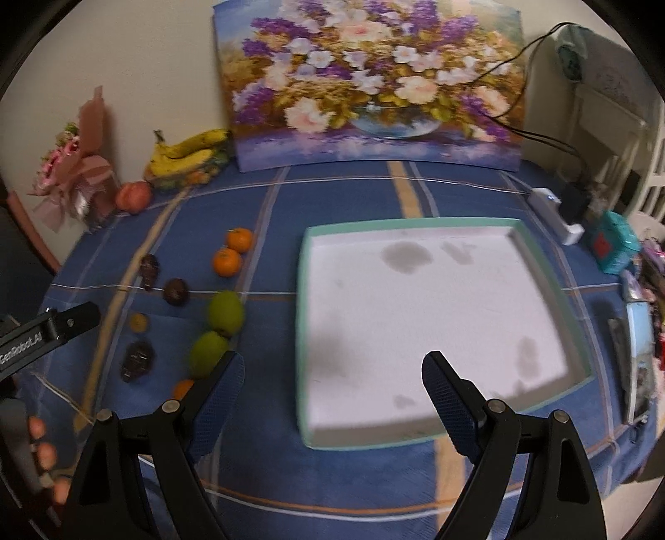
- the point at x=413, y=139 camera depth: 395 mm
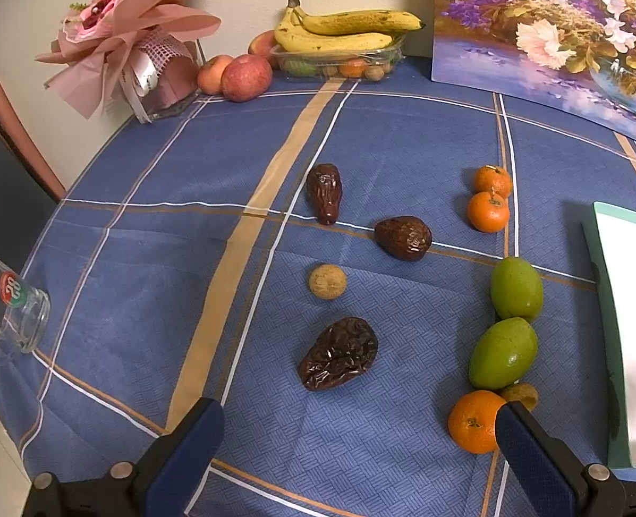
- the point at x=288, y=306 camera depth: 242 mm
